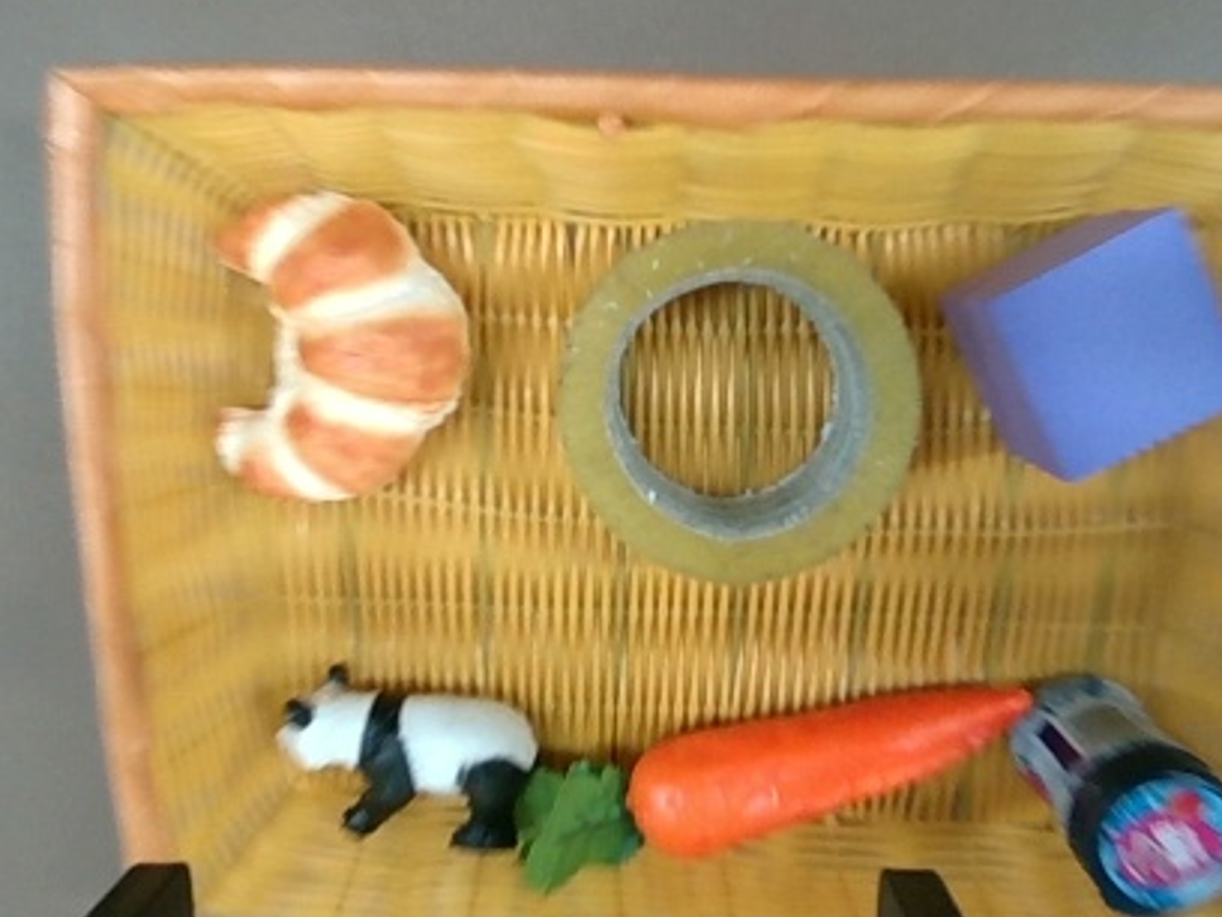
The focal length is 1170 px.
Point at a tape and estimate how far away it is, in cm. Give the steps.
Location: (768, 531)
Edge pixels: (739, 223), (739, 582)
Size in pixels = 582 - 223 = 359 px
Actual size: about 11.1 cm
Depth = focal length * actual size / size in pixels = 1170 * 11.1 / 359 = 36.2 cm
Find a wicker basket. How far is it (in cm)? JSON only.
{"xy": [1220, 573], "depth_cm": 39.6}
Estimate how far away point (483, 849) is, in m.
0.41
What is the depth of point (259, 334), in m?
0.39
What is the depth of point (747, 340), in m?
0.41
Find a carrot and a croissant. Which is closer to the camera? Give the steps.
Carrot: at (723, 786), depth: about 39.9 cm
Croissant: at (369, 349), depth: about 35.4 cm
Depths: 35.4 < 39.9
Closer: croissant
